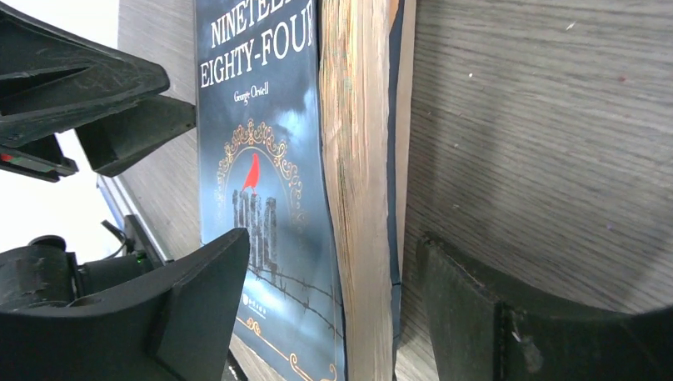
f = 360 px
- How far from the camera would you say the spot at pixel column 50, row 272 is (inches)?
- around 13 inches
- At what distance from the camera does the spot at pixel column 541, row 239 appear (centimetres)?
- around 12 centimetres
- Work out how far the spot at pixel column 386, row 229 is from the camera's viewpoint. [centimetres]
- around 12 centimetres
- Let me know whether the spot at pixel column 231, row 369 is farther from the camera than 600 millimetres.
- no
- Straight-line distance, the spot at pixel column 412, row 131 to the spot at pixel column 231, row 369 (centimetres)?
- around 25 centimetres
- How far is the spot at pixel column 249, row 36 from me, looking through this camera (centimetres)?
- around 16 centimetres
